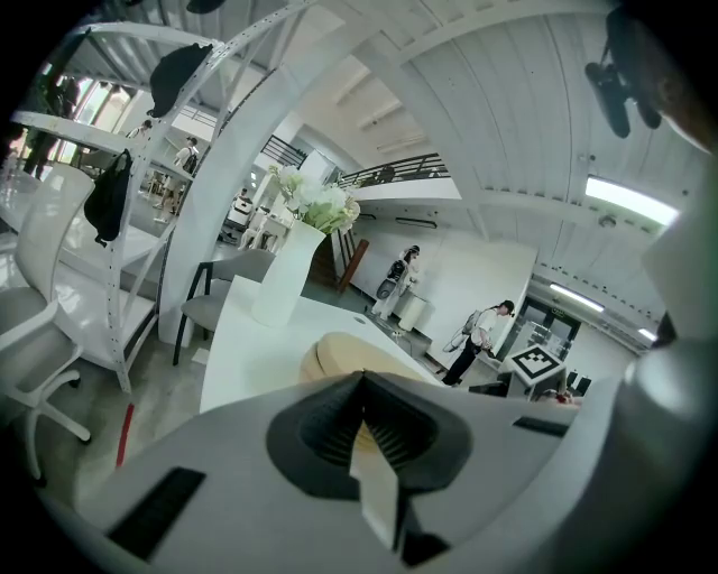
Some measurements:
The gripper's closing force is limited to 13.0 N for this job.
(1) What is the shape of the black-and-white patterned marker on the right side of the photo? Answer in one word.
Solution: Square
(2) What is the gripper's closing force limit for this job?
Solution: The closing force limit is 13.0 N.
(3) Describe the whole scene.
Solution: A fisheye view from a gripper shows a bright indoor space with white walls, a high white ceiling and a railed upper level. A white table holds a pale vase of flowers, with chairs and white metal shelving to the left. Several people are standing in the background.
(4) How far is the spot at [337, 358] from me, looking through this camera?
Solution: Approximately 0.21 m.
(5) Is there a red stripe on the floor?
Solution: Yes, there is a red stripe on the floor at the left.
